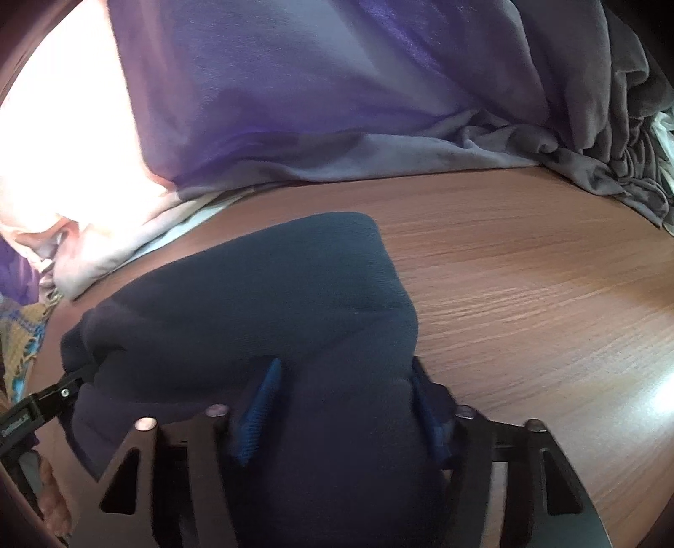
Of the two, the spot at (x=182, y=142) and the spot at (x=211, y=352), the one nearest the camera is the spot at (x=211, y=352).
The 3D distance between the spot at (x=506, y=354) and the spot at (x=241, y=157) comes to 12.6 in.
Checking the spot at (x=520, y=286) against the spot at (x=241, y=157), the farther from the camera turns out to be the spot at (x=241, y=157).
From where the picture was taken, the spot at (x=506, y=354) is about 5.0 in away.
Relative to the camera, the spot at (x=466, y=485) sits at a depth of 1.7 in.
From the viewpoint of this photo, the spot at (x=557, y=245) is 6.5 in away.
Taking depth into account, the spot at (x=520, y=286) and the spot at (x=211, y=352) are 7.9 in apart.
